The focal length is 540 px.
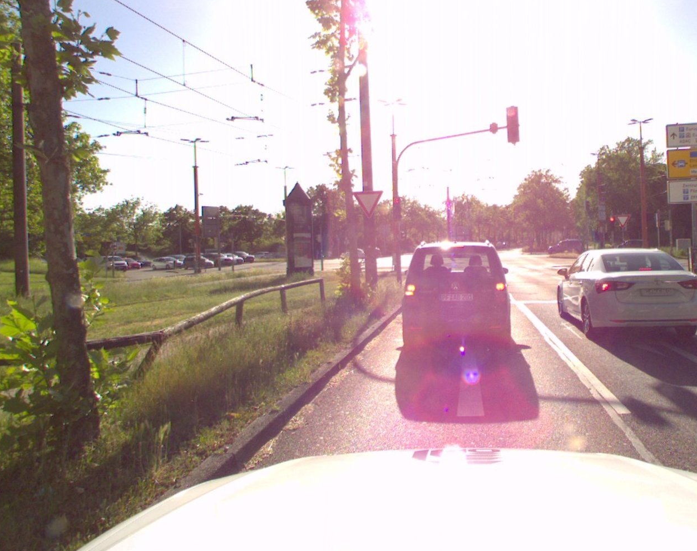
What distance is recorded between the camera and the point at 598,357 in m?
6.81

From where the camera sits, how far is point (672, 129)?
19.8 m

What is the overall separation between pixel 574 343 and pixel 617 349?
715 millimetres

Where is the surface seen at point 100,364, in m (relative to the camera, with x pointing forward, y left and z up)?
(4.31, 1.71, -0.62)

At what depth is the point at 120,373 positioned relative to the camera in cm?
427

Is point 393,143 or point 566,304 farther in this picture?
point 393,143

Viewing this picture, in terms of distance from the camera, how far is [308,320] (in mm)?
8600

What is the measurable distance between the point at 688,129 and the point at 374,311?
54.8ft

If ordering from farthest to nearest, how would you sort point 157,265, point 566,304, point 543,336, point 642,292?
point 157,265, point 566,304, point 543,336, point 642,292

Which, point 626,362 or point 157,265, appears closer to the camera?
point 626,362

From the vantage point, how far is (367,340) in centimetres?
875

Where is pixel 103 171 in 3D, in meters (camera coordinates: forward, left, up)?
(34.09, 13.70, 6.04)

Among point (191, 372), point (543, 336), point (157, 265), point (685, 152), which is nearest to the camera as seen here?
point (191, 372)

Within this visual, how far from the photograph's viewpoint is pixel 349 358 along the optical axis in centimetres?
748

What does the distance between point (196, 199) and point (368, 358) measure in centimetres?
4983

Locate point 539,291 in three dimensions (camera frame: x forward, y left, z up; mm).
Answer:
(17240, -6435, -572)

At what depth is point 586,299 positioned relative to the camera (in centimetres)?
834

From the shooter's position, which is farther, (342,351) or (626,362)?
(342,351)

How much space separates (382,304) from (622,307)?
6427 mm

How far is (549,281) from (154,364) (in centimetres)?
1959

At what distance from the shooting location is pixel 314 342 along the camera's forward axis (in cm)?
781

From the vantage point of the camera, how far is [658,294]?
7.47 m

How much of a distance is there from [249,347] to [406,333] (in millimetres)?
3172
